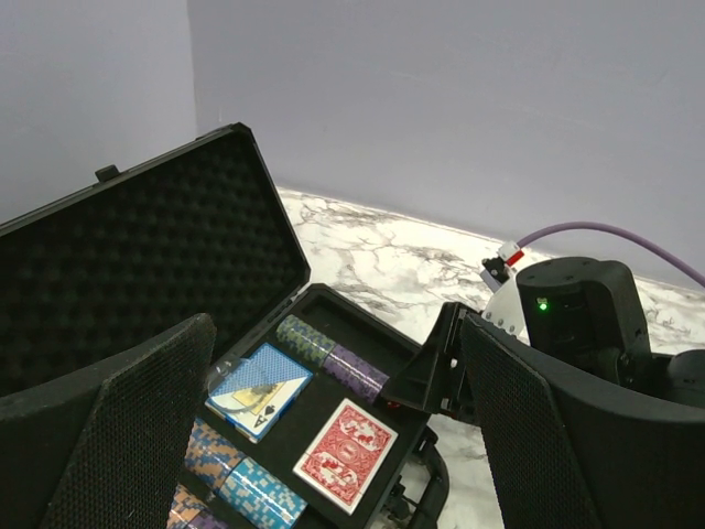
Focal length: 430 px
[request] Depth estimate for the surface at (651,231), please. Report lengths in inches. Leave out the unit.
[reply] 29.4
[request] How far from the camera would you say the surface at (277,109) is in inches? Leave out the unit.
[reply] 27.2
[request] How much distance separates the camera from the surface at (625,117) in inches? Leave out the unit.
[reply] 24.5
[request] How far away does the surface at (581,399) sit from the point where this was shot in inches? Leave out the unit.
[reply] 3.0
[request] Depth to the surface at (79,116), please. Report lengths in inches. Leave out the unit.
[reply] 16.9
[request] whats closer to the camera the surface at (464,346) or the surface at (277,128)
[reply] surface at (464,346)
[request] Could you work out the distance between the surface at (79,116) and the surface at (651,231) in inches? Leave out the unit.
[reply] 33.8
